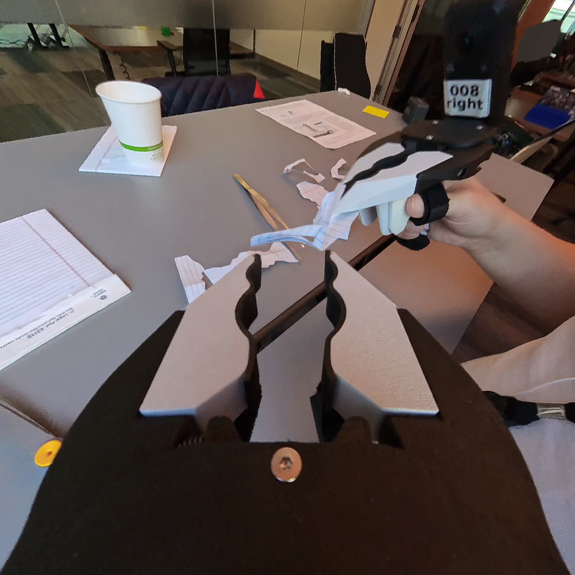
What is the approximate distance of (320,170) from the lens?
0.570 m

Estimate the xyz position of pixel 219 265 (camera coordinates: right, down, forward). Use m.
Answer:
(-0.093, -0.031, 0.364)

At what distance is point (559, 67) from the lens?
3.763 metres

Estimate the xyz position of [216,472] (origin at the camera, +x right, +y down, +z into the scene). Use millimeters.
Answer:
(-13, 34, 51)

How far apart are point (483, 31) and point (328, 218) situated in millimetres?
165

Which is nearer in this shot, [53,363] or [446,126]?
[446,126]

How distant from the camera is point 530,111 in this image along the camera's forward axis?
7.357 feet

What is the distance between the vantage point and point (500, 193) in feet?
2.017

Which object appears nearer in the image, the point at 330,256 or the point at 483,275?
the point at 330,256

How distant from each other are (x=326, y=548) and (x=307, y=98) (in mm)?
1051

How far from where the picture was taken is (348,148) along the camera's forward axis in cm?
65.7

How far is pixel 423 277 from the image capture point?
40.4cm

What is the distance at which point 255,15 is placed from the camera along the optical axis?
6.505 feet

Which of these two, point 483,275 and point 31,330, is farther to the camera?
point 483,275

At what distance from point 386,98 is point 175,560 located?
499.4 cm

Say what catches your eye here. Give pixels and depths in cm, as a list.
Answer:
- grey table (190, 202): 44.0 cm

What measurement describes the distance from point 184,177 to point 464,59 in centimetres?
43.3

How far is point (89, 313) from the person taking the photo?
29.6 cm
